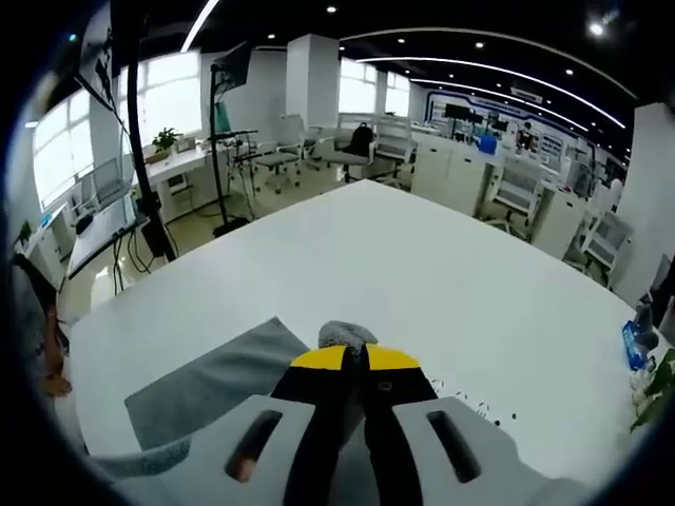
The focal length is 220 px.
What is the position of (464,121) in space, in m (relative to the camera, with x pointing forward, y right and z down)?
(4.402, 2.869, -3.126)

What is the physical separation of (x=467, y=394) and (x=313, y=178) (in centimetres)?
308.4

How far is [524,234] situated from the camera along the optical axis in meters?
2.03

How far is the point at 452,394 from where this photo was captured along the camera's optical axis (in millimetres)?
234

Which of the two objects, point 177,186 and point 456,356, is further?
point 177,186

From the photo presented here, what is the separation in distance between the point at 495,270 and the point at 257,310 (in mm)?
521

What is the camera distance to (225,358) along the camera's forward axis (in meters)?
0.26

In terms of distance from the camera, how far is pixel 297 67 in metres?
3.07

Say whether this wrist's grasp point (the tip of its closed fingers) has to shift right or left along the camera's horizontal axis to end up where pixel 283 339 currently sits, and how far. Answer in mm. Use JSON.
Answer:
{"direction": "left", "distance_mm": 111}

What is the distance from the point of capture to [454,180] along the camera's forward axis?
214.6 centimetres

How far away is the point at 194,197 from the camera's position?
2.37m

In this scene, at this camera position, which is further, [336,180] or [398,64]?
[398,64]

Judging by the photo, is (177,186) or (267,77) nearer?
(177,186)

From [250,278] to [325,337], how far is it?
1.093ft

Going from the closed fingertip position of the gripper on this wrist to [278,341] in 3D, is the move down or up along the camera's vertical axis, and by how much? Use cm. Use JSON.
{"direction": "down", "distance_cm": 8.6}

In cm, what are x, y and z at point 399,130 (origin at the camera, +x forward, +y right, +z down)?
(230.0, 57.5, -135.5)

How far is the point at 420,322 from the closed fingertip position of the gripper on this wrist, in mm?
251

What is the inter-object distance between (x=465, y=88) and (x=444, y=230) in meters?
7.29

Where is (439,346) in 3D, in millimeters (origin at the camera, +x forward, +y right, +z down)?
(304, 140, 155)

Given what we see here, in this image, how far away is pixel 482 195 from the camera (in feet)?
7.23

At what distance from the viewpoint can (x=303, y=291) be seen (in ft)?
1.28

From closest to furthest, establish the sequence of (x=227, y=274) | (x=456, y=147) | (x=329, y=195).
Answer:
(x=227, y=274) < (x=329, y=195) < (x=456, y=147)

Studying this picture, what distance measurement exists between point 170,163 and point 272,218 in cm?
177.2

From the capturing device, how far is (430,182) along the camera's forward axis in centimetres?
234.2

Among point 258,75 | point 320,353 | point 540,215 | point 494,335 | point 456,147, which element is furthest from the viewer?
point 258,75

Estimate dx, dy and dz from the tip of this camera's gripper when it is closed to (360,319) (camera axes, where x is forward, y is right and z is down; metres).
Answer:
(0.220, 0.006, 0.062)

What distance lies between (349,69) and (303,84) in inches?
82.70
